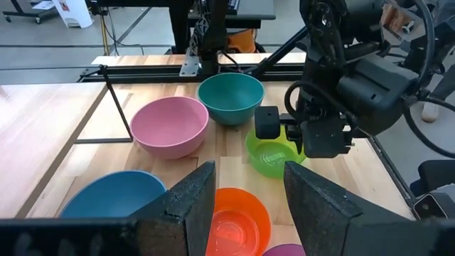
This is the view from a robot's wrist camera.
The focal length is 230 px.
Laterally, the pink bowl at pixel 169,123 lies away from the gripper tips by 142 mm to the left.
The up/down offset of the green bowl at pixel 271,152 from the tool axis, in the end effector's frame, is 150 mm down.
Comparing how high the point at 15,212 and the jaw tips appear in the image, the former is lower.
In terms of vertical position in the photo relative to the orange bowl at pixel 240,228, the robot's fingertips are further up.
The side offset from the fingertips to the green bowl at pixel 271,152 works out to 74 mm to the right.
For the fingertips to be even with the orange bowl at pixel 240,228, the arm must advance 188 mm.
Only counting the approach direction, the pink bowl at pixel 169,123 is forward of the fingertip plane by 380 mm.
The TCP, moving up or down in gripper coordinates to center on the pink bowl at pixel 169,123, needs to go 102 mm down.
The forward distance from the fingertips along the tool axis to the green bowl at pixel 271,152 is 335 mm.
